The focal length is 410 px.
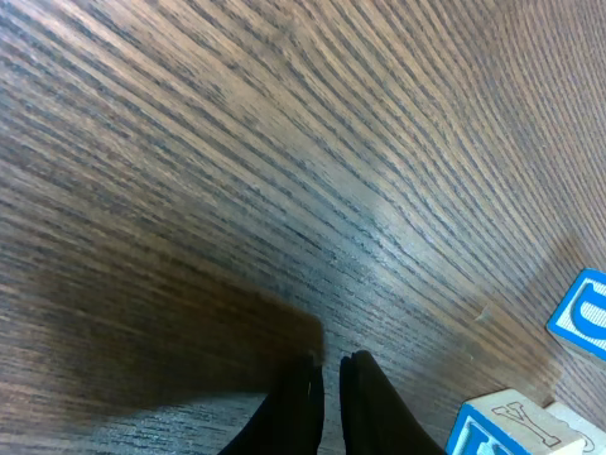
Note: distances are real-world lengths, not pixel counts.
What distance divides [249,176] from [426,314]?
2.65 inches

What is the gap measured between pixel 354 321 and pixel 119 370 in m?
0.052

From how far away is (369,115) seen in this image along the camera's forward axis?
0.272ft

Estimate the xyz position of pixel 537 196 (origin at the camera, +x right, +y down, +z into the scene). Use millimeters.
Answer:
(73, -10, 121)

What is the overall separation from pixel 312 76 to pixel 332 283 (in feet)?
0.146

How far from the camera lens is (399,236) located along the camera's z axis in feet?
0.322

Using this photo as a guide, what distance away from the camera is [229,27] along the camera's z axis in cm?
6.5

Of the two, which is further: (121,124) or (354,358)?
(354,358)

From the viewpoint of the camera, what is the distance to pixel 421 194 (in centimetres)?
9.7

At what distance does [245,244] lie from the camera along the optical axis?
0.261 feet

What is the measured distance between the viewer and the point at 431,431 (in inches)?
5.34

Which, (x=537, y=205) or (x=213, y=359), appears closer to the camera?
(x=213, y=359)

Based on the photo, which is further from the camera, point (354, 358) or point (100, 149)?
point (354, 358)

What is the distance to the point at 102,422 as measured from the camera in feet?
0.256

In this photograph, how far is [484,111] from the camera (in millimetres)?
98

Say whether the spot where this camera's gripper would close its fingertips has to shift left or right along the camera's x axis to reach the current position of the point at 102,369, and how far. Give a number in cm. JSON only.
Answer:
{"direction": "left", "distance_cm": 4.2}

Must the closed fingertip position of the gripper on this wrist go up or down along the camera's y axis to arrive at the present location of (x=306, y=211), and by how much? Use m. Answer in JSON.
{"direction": "up", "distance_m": 0.037}

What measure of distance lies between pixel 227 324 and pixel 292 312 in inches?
0.57

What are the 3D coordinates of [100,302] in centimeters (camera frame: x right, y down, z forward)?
(-3.3, 1.2, 7.1)

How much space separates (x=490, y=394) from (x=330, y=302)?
9.2cm

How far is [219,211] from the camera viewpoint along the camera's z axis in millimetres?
75

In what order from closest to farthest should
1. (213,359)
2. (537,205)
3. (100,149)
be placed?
(100,149) < (213,359) < (537,205)

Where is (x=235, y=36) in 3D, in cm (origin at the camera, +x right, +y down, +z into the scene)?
(-1.1, -3.1, 6.6)

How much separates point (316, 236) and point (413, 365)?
59mm

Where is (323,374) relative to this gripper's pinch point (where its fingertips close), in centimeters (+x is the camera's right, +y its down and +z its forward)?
(-0.1, 0.3, 0.7)

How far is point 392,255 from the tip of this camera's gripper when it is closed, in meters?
0.031

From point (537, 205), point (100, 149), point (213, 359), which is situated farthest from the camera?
point (537, 205)
